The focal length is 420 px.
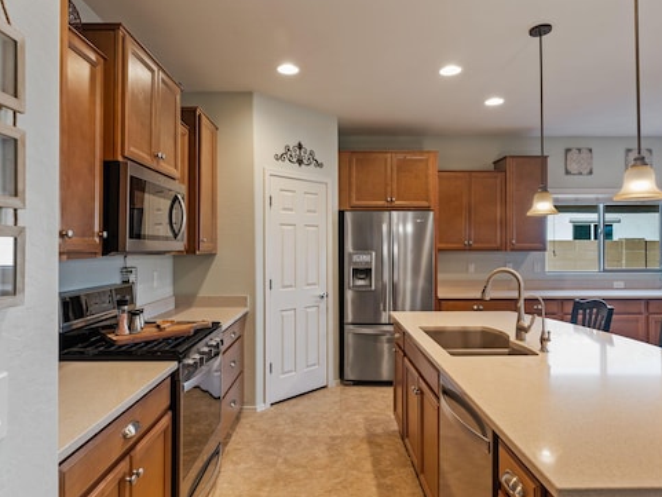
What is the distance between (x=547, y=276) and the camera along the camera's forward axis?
499 cm

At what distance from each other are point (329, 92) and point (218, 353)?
233cm

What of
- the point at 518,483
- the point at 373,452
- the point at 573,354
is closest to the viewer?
the point at 518,483

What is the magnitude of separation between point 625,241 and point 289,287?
4.12 m

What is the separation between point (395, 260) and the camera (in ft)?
13.7

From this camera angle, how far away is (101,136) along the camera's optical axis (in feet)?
5.77

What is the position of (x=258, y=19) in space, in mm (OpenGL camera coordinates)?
(-423, 1323, -2414)

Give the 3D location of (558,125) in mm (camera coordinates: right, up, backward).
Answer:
(2475, 1338, -4581)

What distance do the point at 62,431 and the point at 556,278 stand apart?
5.14m

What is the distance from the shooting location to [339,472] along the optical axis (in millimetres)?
2564

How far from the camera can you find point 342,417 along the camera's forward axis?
3.38m

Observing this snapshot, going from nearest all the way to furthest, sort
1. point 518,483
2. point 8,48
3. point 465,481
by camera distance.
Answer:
point 8,48 < point 518,483 < point 465,481

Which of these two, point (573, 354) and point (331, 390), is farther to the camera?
point (331, 390)

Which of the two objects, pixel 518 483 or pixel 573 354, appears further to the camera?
pixel 573 354

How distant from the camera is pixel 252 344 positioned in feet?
11.6

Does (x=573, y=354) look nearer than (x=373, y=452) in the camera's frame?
Yes

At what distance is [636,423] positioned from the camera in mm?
1162

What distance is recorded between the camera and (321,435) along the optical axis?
3059 millimetres

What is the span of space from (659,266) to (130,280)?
5711 millimetres

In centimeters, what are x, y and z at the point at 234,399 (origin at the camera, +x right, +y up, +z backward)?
(-70, -110, -307)

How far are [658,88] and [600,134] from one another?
4.79ft

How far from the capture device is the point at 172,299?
342 cm

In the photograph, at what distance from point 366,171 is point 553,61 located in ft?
6.24
